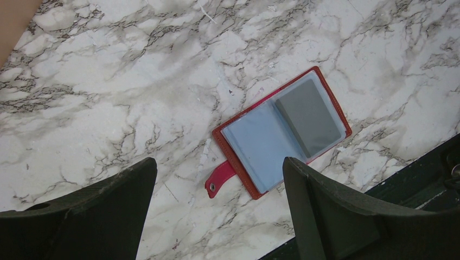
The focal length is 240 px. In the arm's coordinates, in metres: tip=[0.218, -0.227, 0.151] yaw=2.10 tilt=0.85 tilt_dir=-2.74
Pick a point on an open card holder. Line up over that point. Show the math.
Open card holder: pixel (282, 132)
Where the gripper would land: (208, 145)
Gap right in the picture ≈ 0.091 m
Gap up in the picture ≈ 0.015 m
Picture right, in the arm's axes = (cos(yaw), sin(yaw)) = (cos(2.10), sin(2.10)) = (-0.505, 0.863)
Picture up, in the arm's axes = (-sin(yaw), cos(yaw)) = (-0.863, -0.505)
Move = gap right × picture right + gap up × picture up = 0.091 × (-0.505, 0.863) + 0.015 × (-0.863, -0.505) = (-0.059, 0.071) m
Target = tip + move = (0.218, -0.227) + (-0.059, 0.071) = (0.159, -0.156) m
Distance to move = √((-0.059)² + 0.071²) = 0.092 m
Lined up before moving (within 0.02 m)? 0.092 ≥ 0.02, so no
